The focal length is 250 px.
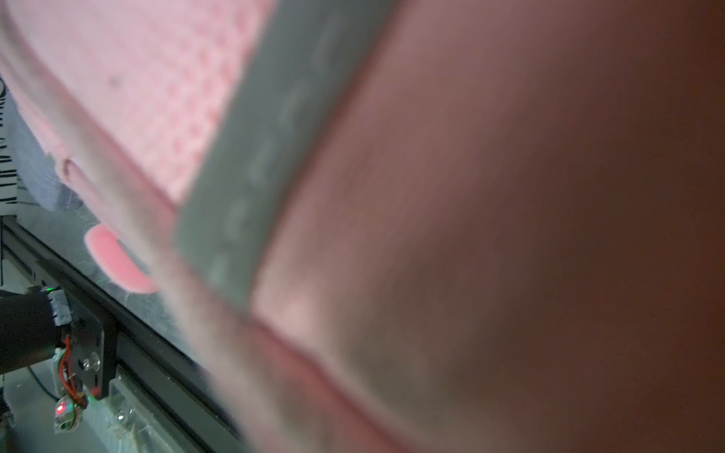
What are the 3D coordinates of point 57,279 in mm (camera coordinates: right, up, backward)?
(-308, -53, -262)

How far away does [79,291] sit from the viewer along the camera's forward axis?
253mm

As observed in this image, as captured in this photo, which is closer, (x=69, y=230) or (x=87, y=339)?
(x=87, y=339)

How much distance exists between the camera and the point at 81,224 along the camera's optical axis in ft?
0.843

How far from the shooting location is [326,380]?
0.093m

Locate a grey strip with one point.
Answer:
(274,136)

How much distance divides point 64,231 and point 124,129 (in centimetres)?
33.6

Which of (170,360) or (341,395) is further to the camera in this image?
(170,360)

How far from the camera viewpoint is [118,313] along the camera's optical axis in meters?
0.222

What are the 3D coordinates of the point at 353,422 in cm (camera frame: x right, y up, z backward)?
(0.0, -5.2, -7.1)

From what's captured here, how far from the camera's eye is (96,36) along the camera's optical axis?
0.222 feet

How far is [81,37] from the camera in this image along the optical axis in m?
0.070

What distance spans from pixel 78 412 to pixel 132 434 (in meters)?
0.075

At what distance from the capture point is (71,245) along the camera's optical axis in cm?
27.2

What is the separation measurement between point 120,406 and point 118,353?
0.041 m

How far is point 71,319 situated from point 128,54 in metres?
0.298

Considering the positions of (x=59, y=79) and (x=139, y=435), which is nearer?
(x=59, y=79)

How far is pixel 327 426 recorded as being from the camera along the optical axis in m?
0.061
